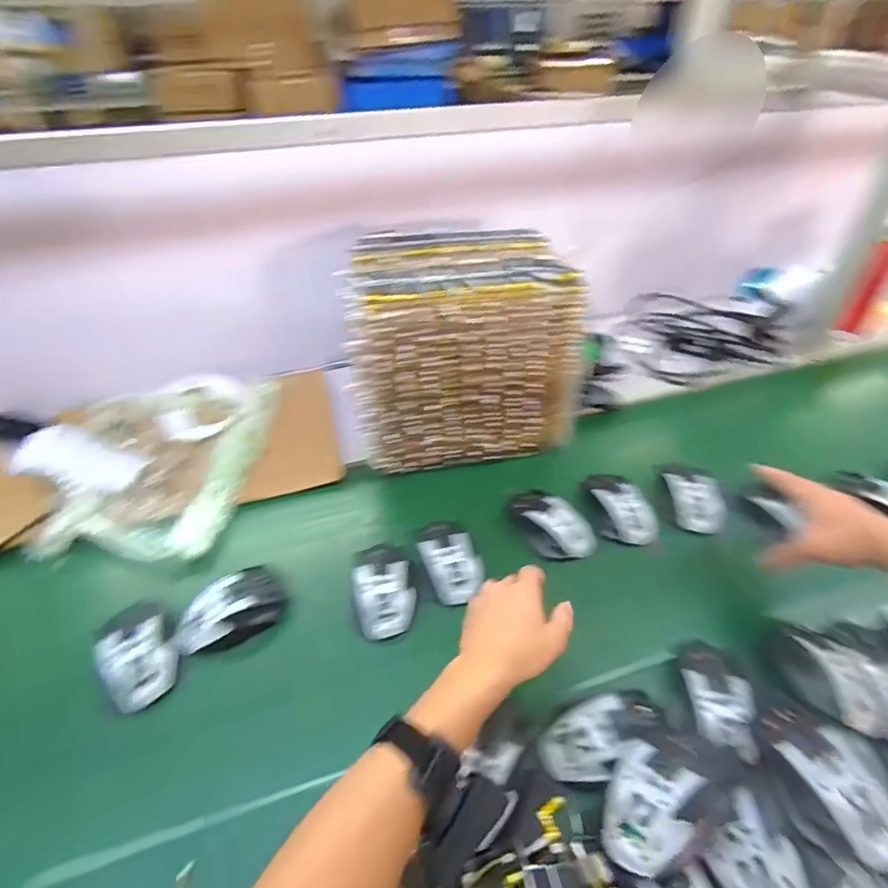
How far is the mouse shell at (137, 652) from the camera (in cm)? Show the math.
Edges: (136, 603), (136, 713)
Actual size ≈ 11.5 cm
Apparent size = 713 − 603 = 110 px
Focal length ≈ 510 px
Distance from the camera = focal length × actual size / apparent size = 510 × 11.5 / 110 = 53.3 cm
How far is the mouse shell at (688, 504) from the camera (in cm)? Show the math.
Edges: (693, 468), (693, 533)
Actual size ≈ 8.9 cm
Apparent size = 533 − 468 = 65 px
Distance from the camera = focal length × actual size / apparent size = 510 × 8.9 / 65 = 69.8 cm
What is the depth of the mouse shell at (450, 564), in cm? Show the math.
Edges: (431, 524), (465, 605)
Actual size ≈ 10.6 cm
Apparent size = √((465 − 431)² + (605 − 524)²) = 88 px
Distance from the camera = focal length × actual size / apparent size = 510 × 10.6 / 88 = 61.4 cm
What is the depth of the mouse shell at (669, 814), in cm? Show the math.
Edges: (660, 729), (660, 882)
Actual size ≈ 11.7 cm
Apparent size = 882 − 729 = 153 px
Distance from the camera = focal length × actual size / apparent size = 510 × 11.7 / 153 = 39.0 cm
